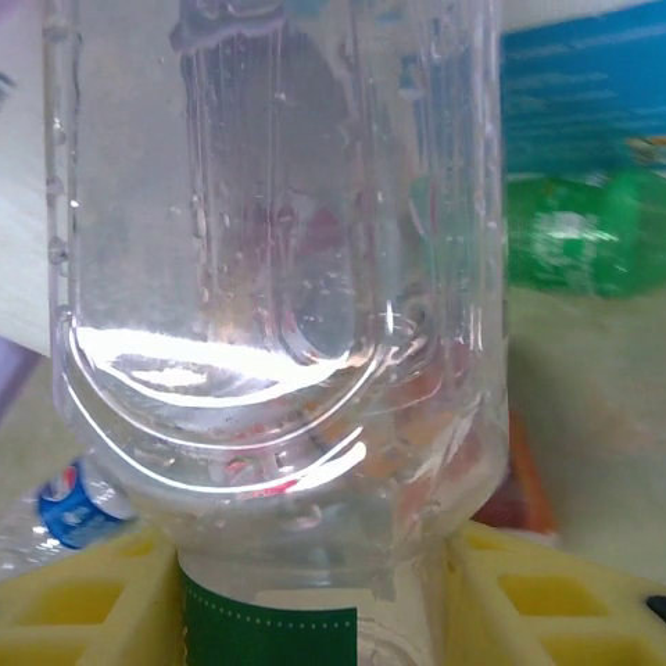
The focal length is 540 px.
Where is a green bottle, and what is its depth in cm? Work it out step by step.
Pixel: (622, 232)
Edge pixels: (621, 171), (627, 295)
Span in pixels = sqrt((627 - 621)^2 + (295 - 171)^2) = 124 px
Real span: about 5.6 cm
Depth = focal length * real span / span in pixels = 540 * 5.6 / 124 = 24.4 cm
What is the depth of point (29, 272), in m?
0.347
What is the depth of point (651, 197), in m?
0.235
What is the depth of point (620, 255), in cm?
23.8
